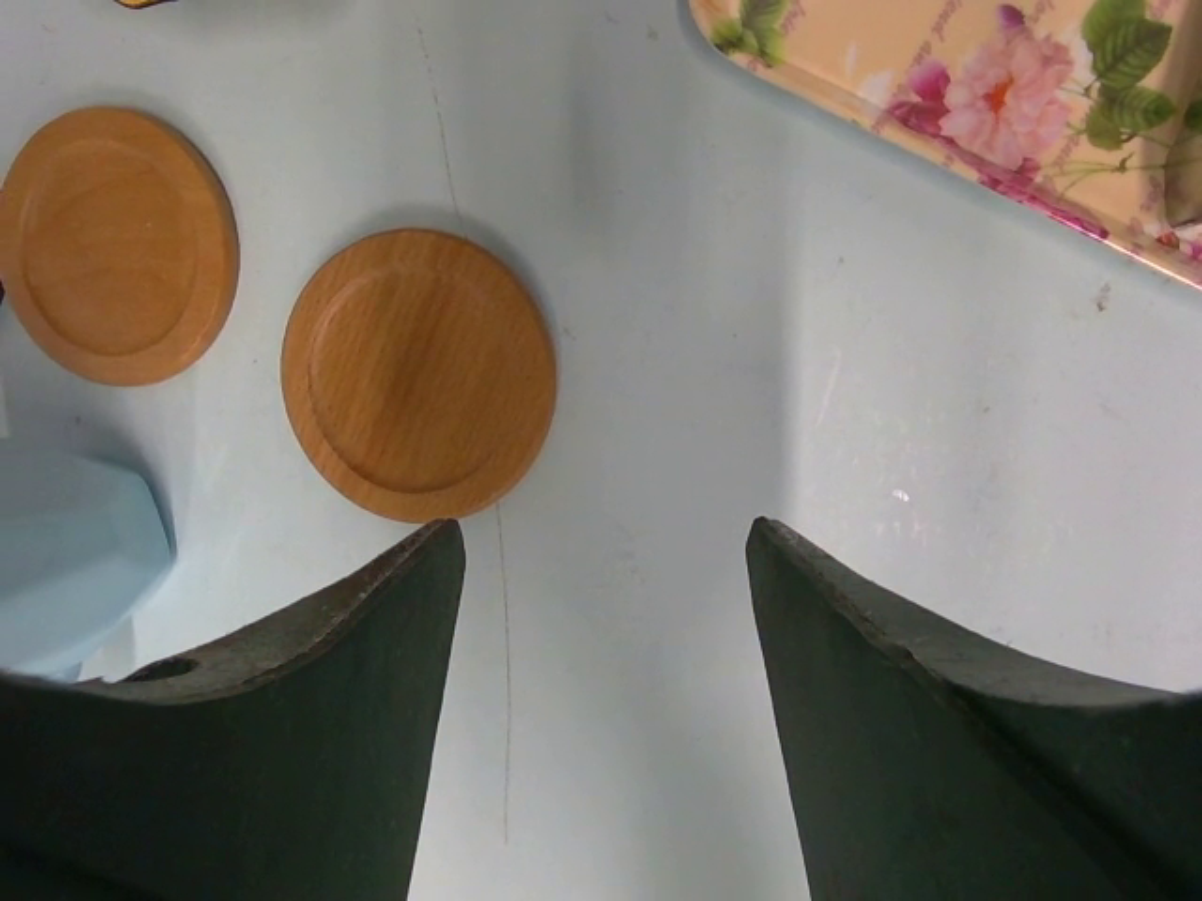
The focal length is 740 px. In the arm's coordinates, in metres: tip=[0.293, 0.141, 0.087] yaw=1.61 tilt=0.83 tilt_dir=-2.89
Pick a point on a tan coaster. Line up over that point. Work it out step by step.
Tan coaster: pixel (419, 355)
Where the gripper would land: (661, 493)
Offset right in the image ~ -0.072 m
Offset up in the image ~ 0.041 m
Image right, in the arm's axes = (cos(yaw), sin(yaw)) = (cos(1.61), sin(1.61)) = (-0.039, 0.999)
Image up, in the arm's axes = (-sin(yaw), cos(yaw)) = (-0.999, -0.039)
Move = offset right * image right + offset up * image up = -0.072 * (-0.039, 0.999) + 0.041 * (-0.999, -0.039) = (-0.038, -0.074) m
Goal = tip + move = (0.293, 0.141) + (-0.038, -0.074) = (0.255, 0.067) m
Distance to move = sqrt((-0.038)**2 + (-0.074)**2) = 0.083 m
Lined up to begin with (within 0.02 m)? 0.083 >= 0.02, so no
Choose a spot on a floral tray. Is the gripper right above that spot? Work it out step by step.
Floral tray: pixel (1058, 102)
Where the gripper would land: (661, 493)
Offset right in the image ~ 0.100 m
Offset up in the image ~ 0.101 m
Image right, in the arm's axes = (cos(yaw), sin(yaw)) = (cos(1.61), sin(1.61)) = (-0.039, 0.999)
Image up, in the arm's axes = (-sin(yaw), cos(yaw)) = (-0.999, -0.039)
Move = offset right * image right + offset up * image up = 0.100 * (-0.039, 0.999) + 0.101 * (-0.999, -0.039) = (-0.105, 0.096) m
Goal = tip + move = (0.293, 0.141) + (-0.105, 0.096) = (0.188, 0.237) m
Distance to move = sqrt((-0.105)**2 + 0.096**2) = 0.142 m
Lined up (within 0.02 m)? 0.142 >= 0.02, so no
